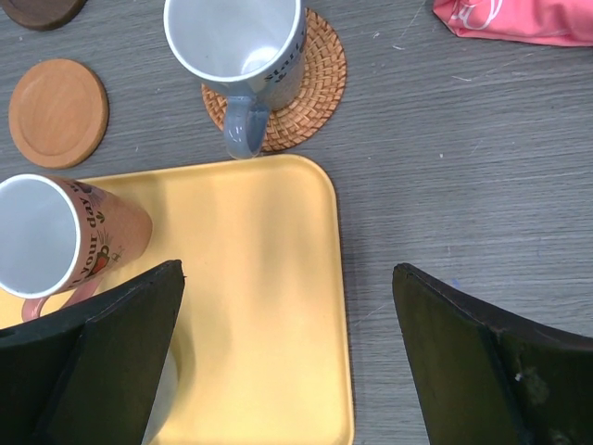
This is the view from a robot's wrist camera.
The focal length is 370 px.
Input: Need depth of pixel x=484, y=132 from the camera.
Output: approx. 23.9 centimeters
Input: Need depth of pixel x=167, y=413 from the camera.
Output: approx. 24.5 centimeters
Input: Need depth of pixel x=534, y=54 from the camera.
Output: approx. 23.4 centimeters
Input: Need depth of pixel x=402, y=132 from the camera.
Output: approx. 24.9 centimeters
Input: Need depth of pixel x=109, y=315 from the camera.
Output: approx. 9.1 centimeters
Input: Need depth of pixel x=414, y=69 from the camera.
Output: approx. 24.8 centimeters
